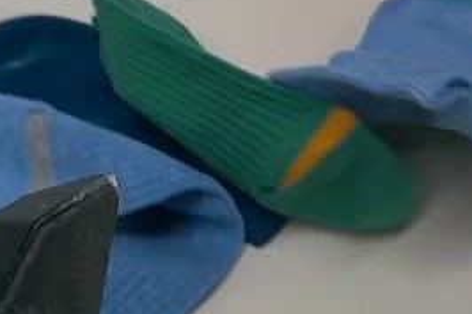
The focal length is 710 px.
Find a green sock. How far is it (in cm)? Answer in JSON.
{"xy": [295, 151], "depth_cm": 25.1}
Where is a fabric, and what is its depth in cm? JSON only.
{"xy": [43, 59], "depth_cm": 31.8}
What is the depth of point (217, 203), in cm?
24.2
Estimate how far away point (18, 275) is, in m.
0.07
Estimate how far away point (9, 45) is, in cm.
32.4
